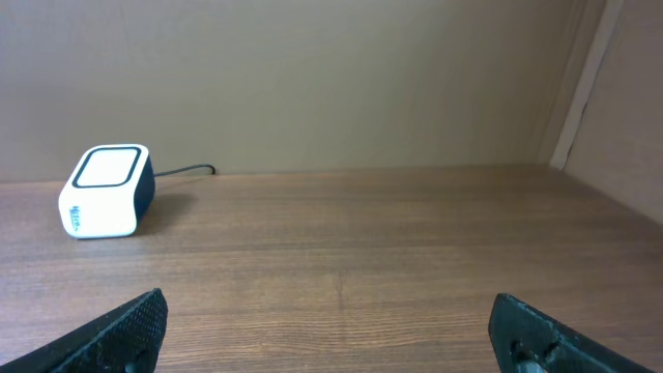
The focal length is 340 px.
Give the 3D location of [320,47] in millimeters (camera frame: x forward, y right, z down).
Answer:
(538, -12, -221)

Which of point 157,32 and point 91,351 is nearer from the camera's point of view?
point 91,351

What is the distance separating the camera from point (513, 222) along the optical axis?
0.49 metres

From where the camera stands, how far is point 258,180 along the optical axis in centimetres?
59.2

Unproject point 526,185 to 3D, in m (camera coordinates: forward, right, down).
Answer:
(0.594, 0.353, 0.001)

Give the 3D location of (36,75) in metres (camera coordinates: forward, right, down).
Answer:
(0.513, -0.449, -0.170)

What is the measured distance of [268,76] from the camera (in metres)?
0.55

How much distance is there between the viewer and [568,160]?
0.66 m

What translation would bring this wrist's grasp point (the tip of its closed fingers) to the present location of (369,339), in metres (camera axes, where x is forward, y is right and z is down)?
(0.207, 0.037, 0.104)

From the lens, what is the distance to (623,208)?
1.736ft

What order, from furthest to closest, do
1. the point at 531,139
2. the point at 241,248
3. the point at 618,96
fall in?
1. the point at 531,139
2. the point at 618,96
3. the point at 241,248

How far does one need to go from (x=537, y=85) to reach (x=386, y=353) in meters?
0.56

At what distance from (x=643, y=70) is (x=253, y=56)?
0.61 metres

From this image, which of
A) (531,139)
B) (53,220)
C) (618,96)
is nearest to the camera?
(53,220)

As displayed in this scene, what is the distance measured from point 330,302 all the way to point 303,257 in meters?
0.08

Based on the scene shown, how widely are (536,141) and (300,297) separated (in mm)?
573

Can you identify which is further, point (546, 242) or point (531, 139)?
point (531, 139)

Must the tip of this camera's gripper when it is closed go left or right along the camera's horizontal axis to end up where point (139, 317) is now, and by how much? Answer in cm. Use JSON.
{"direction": "left", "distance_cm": 4.6}

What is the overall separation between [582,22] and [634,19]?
0.07m

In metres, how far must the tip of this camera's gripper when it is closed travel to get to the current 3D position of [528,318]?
0.05

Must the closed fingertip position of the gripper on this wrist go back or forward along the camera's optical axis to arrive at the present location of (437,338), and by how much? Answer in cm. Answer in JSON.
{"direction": "forward", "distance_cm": 20.9}

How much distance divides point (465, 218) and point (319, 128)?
0.931 feet

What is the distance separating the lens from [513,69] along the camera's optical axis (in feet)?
1.93

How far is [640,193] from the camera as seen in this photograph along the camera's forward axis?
1.718 feet

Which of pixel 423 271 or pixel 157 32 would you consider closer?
pixel 423 271

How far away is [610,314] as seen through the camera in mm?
334

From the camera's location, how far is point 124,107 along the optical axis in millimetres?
547
